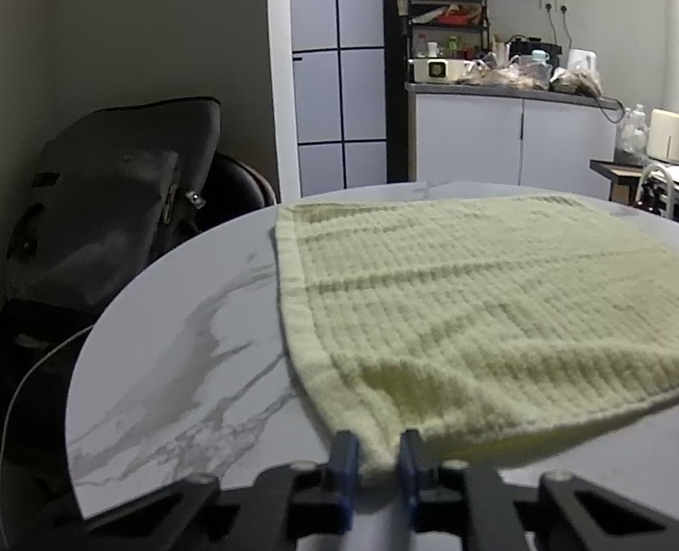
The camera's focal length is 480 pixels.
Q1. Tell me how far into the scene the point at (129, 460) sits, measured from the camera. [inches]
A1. 6.7

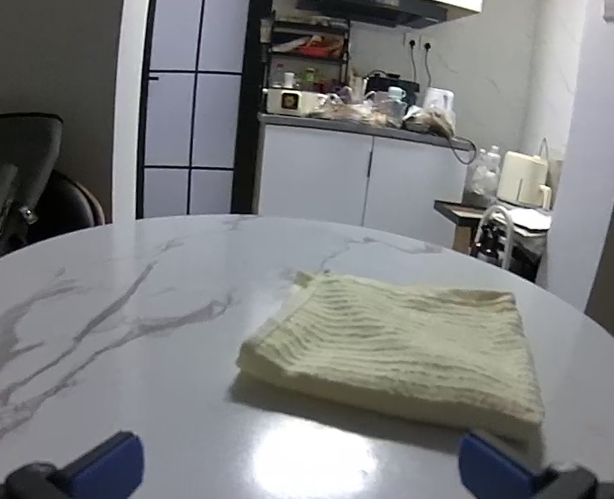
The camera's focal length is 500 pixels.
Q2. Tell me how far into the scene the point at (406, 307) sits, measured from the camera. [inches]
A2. 14.3

